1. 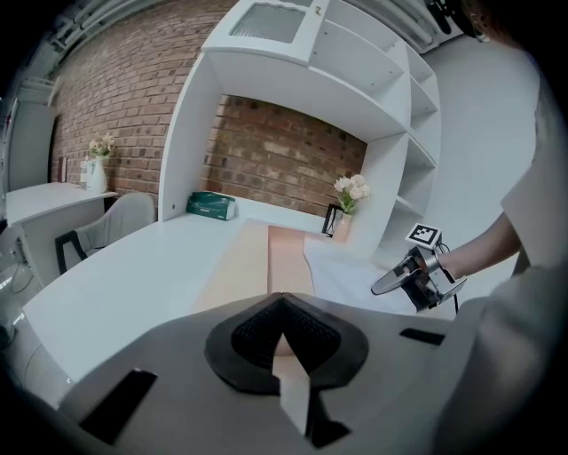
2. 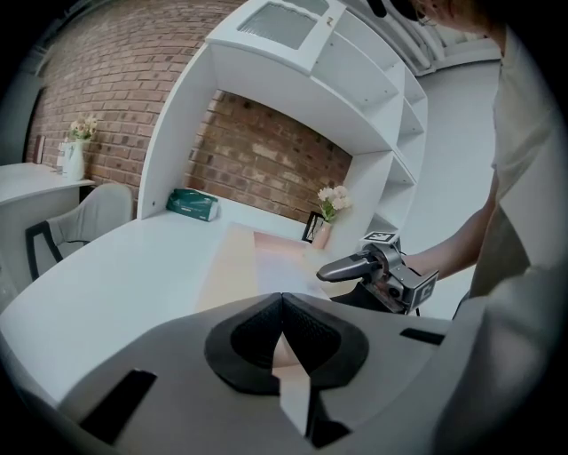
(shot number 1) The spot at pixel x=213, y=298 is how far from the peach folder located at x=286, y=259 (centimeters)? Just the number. 22.4
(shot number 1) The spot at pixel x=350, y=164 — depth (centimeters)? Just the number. 62.4
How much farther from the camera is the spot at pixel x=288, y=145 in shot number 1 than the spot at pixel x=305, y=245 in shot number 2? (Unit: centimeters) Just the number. 16.0
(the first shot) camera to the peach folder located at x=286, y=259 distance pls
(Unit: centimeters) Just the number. 30.8
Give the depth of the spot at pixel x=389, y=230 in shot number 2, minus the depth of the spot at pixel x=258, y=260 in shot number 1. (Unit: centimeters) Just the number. 42.0
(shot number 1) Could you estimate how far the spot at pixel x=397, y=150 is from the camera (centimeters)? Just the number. 36.6
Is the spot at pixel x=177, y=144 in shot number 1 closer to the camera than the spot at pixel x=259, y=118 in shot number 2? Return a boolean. True
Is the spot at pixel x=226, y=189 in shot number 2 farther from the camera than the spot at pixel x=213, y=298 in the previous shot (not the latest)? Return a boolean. True
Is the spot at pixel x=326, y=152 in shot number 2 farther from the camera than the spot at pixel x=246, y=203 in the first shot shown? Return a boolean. True
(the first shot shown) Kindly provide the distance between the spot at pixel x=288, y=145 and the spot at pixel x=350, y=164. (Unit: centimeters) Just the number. 33.7
